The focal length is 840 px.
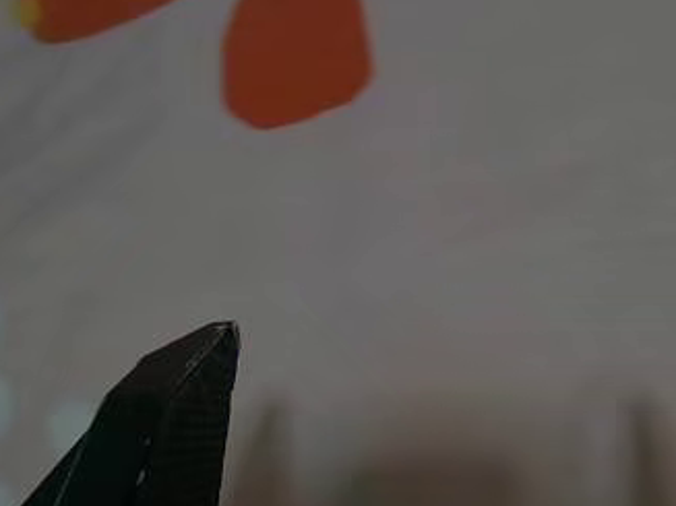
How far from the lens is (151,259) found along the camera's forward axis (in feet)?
0.643

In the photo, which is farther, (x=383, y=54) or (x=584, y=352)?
(x=383, y=54)

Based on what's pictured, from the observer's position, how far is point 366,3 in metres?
0.214

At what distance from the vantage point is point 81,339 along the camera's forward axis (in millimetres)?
193

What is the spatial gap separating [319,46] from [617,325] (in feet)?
0.332

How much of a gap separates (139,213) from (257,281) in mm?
37

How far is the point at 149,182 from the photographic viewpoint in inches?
8.08

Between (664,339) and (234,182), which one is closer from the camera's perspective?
(664,339)

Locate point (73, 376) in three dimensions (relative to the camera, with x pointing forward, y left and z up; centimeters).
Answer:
(19.1, 5.9, -2.8)

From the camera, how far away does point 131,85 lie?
222mm

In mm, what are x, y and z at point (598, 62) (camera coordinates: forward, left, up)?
(194, -63, 46)

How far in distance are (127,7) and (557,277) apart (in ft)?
0.472

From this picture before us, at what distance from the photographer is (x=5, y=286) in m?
0.207

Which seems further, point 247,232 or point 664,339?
point 247,232

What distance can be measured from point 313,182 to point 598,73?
7.3cm

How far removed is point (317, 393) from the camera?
6.86 inches

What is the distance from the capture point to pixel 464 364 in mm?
170

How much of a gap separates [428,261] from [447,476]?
0.045m

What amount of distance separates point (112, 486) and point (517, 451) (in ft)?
0.349

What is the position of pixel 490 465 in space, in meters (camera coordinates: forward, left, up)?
(0.165, -0.031, -0.043)

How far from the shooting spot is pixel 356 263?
0.600 feet
